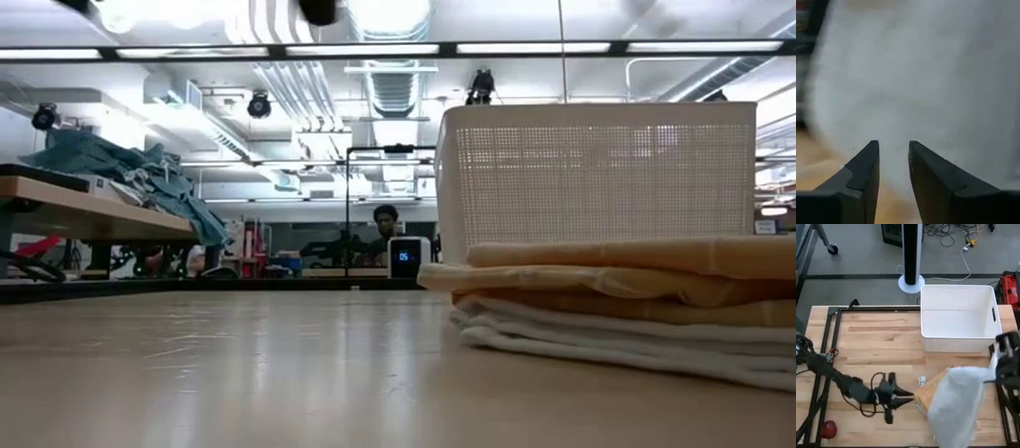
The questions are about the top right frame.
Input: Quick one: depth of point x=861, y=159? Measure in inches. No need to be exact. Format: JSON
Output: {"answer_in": 3}
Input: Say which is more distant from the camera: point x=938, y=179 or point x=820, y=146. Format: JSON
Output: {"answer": "point x=820, y=146"}
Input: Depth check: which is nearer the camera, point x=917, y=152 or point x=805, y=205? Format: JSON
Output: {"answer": "point x=805, y=205"}
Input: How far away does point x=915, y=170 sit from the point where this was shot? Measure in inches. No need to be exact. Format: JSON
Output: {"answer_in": 4}
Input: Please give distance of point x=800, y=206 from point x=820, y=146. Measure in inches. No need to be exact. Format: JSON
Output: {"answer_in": 20}
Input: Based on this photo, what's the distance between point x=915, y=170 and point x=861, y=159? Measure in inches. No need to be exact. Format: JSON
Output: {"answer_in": 1}
